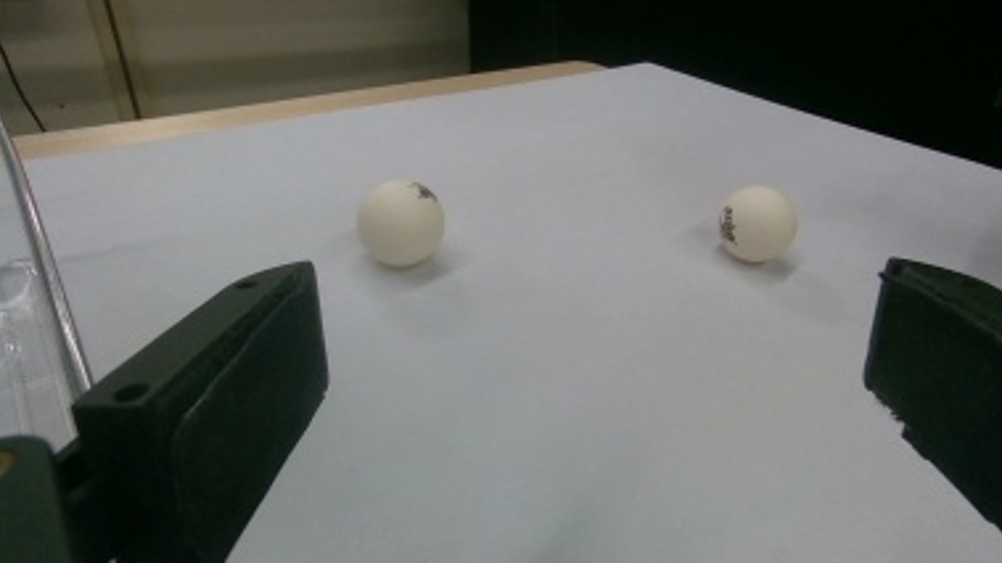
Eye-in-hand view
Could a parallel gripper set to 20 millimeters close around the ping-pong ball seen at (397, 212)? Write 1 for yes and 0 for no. 0
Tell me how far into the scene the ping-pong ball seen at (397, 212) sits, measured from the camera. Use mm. 249 millimeters
